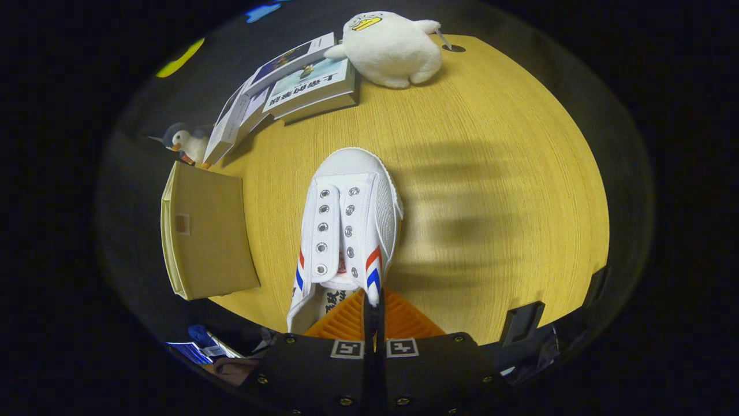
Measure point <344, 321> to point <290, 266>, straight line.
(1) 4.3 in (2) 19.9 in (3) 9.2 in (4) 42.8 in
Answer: (3) 9.2 in
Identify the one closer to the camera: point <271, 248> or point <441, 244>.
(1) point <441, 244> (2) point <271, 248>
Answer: (1) point <441, 244>
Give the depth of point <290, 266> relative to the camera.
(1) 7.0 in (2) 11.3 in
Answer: (2) 11.3 in
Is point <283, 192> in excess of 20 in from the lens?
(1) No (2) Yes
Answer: (1) No
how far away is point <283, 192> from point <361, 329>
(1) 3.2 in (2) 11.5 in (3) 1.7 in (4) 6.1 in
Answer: (2) 11.5 in
